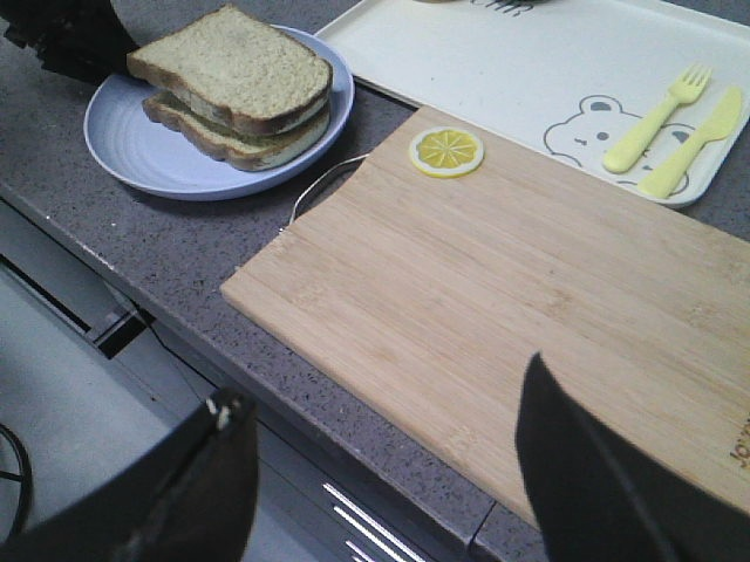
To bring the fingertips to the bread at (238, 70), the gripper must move 4.4 inches left, 2.2 inches up and 15.2 inches forward.
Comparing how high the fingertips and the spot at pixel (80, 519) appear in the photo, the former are higher.
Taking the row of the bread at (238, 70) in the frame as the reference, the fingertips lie below it.
